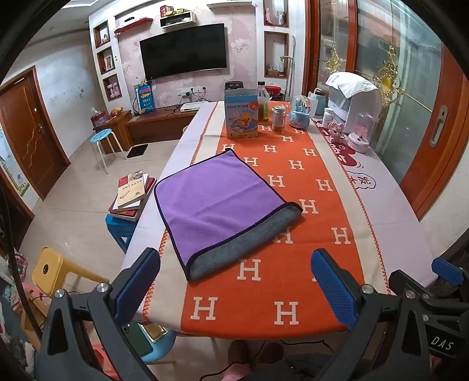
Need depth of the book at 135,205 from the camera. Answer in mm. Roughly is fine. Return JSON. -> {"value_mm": 727}
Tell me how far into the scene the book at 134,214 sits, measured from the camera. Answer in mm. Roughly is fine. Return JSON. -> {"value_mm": 722}
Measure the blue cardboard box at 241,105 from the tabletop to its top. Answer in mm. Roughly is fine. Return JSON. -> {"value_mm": 177}
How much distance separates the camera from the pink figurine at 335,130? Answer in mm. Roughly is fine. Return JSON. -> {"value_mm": 634}
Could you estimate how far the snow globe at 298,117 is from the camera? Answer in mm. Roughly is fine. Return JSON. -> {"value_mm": 699}
